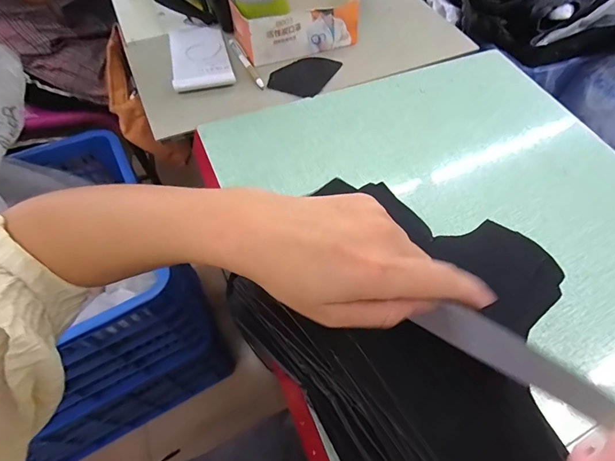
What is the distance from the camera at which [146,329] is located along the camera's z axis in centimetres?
63.3

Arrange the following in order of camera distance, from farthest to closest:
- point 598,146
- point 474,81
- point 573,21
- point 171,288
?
point 573,21, point 171,288, point 474,81, point 598,146

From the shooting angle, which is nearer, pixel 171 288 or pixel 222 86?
pixel 222 86

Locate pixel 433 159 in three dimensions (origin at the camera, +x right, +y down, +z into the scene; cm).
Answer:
(18.6, -10.5, 52.0)

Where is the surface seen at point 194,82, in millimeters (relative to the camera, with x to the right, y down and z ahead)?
(-161, -216, 546)

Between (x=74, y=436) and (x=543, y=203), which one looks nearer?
(x=543, y=203)

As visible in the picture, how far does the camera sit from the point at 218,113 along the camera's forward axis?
531 mm

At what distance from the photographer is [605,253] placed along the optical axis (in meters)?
0.40

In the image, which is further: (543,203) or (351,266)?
(543,203)

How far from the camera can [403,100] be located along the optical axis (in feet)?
1.78

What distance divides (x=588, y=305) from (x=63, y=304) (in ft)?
1.57

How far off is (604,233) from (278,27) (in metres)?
0.52

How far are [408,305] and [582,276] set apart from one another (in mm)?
318

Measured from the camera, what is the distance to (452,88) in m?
0.55

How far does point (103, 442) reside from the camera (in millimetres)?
937

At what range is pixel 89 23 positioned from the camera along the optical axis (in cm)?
88.3

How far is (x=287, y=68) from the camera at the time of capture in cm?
57.9

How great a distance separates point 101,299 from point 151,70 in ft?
1.15

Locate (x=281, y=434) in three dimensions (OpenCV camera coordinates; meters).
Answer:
(-0.033, 0.277, 0.499)

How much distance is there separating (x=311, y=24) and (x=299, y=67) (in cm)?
6.5

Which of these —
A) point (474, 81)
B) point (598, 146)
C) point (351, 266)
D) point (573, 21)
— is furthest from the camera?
point (573, 21)

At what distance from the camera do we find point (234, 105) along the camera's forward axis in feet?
1.76

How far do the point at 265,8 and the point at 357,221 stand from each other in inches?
20.28
